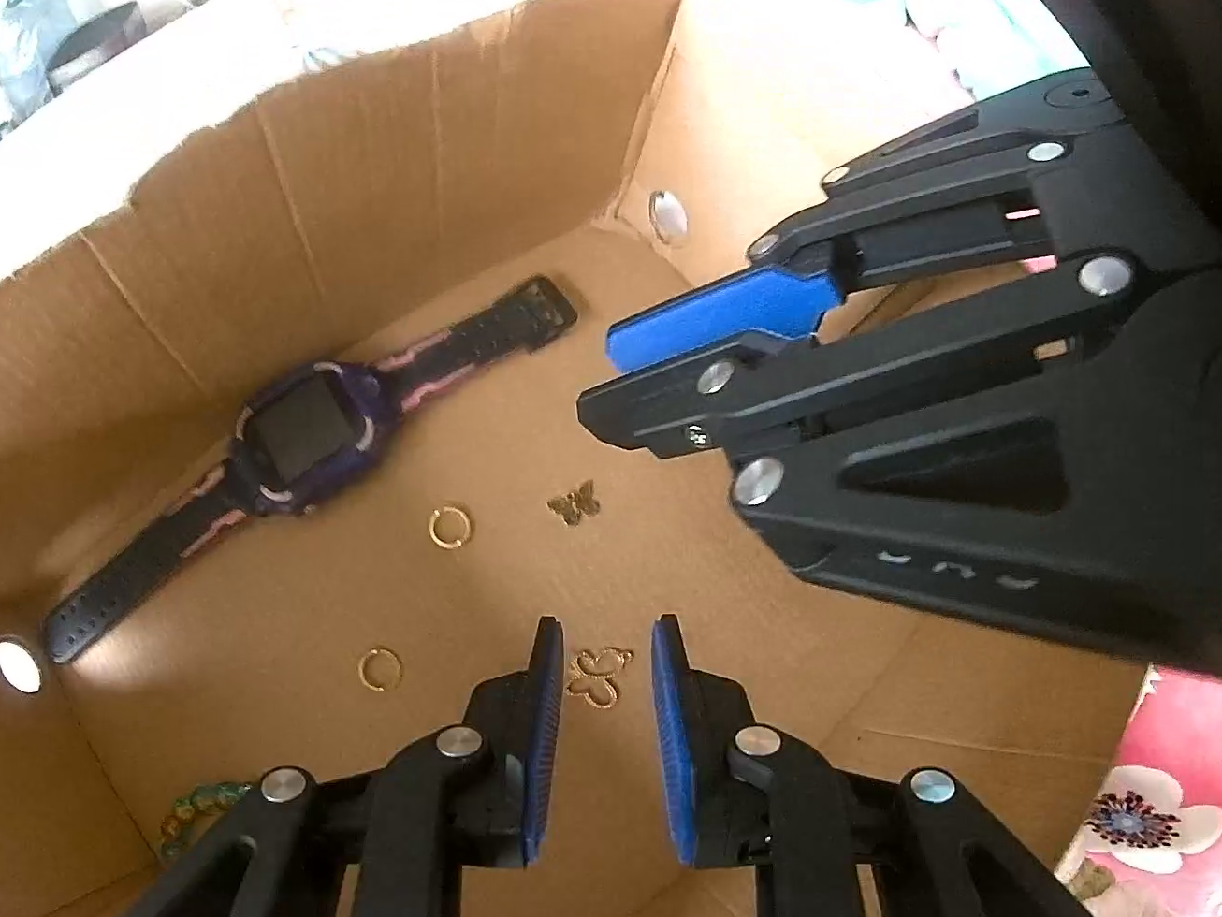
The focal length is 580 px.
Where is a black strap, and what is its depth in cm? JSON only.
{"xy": [211, 508], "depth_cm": 14.7}
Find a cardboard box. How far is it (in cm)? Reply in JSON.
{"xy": [378, 196], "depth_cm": 12.8}
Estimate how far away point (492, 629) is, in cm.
16.0
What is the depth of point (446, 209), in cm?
15.1
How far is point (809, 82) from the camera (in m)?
0.12
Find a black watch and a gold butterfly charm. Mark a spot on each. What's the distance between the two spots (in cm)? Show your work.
Black watch: pixel (311, 432), depth ≈ 15.2 cm
Gold butterfly charm: pixel (591, 673), depth ≈ 16.3 cm
Offset across the image ≈ 10.8 cm
Depth offset = 16.3 − 15.2 = 1.1 cm
Distance = √(offset across the image² + depth offset²) = √(10.8² + 1.1²) = 10.9 cm
